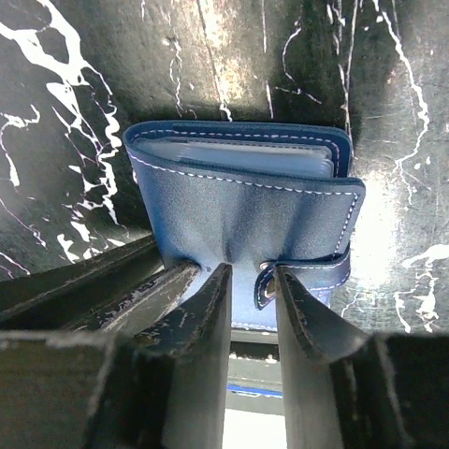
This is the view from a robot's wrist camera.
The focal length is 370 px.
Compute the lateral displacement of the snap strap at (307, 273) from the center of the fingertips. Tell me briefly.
From here, 2.0 cm to the right.

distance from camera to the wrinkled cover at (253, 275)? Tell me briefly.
Roughly 15.0 cm.

